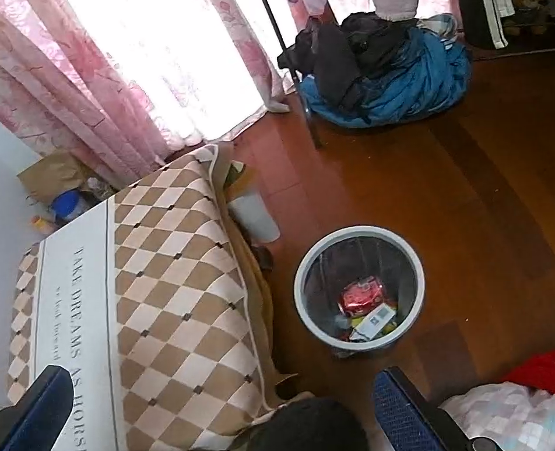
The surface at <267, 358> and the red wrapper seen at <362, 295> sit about 30cm from each other.
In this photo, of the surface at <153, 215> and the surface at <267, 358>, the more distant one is the surface at <153, 215>.
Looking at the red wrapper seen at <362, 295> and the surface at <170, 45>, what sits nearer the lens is the red wrapper seen at <362, 295>.
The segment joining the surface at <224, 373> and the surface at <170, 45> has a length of 99cm.
